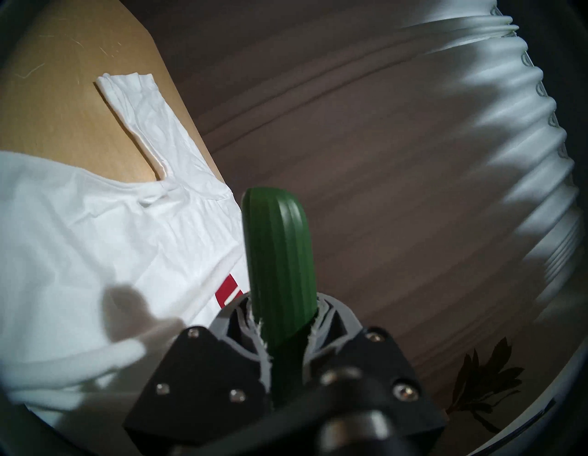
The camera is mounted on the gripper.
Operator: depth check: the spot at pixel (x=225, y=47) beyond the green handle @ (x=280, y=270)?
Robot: yes
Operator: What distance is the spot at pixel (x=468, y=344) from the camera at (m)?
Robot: 1.106 metres
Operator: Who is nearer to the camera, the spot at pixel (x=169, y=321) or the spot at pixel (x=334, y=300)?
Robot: the spot at pixel (x=334, y=300)
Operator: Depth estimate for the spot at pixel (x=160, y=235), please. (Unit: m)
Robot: 0.158 metres
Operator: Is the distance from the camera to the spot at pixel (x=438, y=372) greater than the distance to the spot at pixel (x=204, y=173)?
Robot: yes
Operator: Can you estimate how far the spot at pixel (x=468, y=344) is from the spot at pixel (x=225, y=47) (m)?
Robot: 2.007 metres
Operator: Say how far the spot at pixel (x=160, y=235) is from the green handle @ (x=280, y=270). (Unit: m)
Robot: 0.115 metres
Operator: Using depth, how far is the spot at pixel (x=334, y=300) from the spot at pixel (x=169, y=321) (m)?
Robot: 0.098 metres
